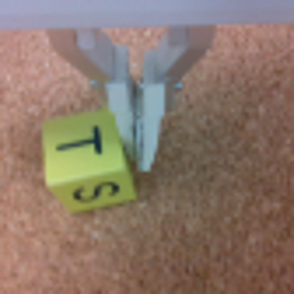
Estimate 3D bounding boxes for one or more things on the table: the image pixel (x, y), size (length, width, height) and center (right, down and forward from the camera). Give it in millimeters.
yellow letter cube: [85, 159], [36, 34, 37], [-27, 8, 179] mm

